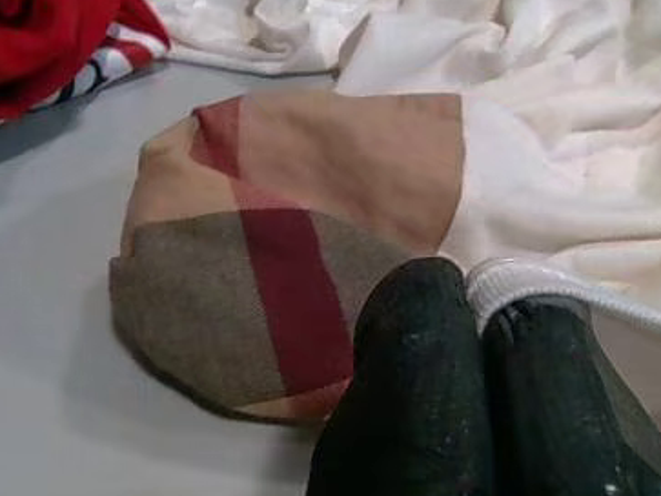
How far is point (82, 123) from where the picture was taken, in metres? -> About 0.283 metres.
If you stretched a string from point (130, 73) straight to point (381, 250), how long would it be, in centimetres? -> About 17.8 centimetres.
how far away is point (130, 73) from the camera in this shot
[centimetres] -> About 32.0 centimetres.
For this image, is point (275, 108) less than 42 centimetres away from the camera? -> Yes.
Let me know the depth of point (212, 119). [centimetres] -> About 22.9 centimetres.
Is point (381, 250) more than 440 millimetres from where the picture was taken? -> No.
